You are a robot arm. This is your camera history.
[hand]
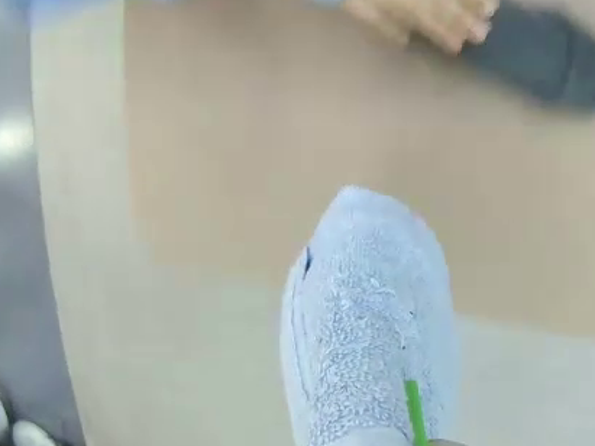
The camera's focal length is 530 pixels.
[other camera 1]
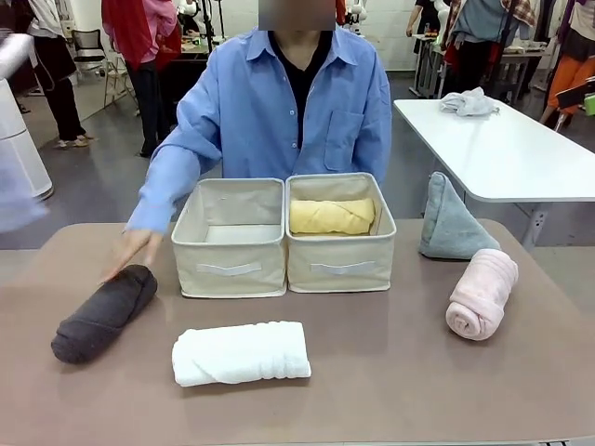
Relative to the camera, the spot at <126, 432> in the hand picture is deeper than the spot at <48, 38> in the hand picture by 50.6 cm.
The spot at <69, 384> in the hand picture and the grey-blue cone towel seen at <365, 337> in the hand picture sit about 233.4 cm from each other.
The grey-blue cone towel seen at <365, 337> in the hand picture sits 14.2 cm from the camera.
